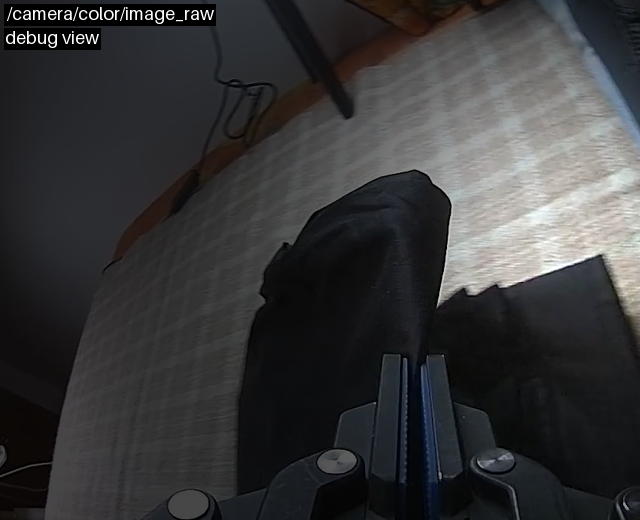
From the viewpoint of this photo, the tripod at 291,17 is 378 millimeters away.
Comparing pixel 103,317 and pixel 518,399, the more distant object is pixel 103,317.
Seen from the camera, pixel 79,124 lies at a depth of 585 millimeters.
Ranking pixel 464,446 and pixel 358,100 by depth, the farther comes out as pixel 358,100.
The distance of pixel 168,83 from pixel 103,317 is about 310 millimeters.
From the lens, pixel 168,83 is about 524 millimeters away.
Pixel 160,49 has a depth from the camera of 490 millimeters.
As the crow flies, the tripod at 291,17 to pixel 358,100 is 94 millimeters.
